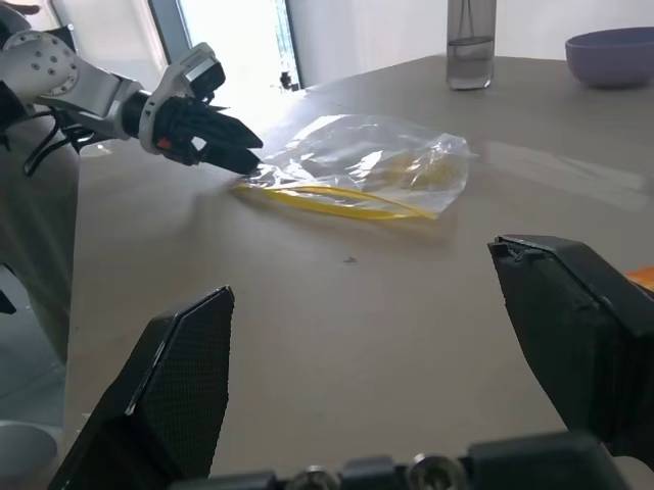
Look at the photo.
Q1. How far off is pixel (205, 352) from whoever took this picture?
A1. roughly 83 mm

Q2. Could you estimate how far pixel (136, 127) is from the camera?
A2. roughly 425 mm

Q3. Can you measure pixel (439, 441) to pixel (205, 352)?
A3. roughly 130 mm

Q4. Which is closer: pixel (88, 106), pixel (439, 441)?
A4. pixel (439, 441)

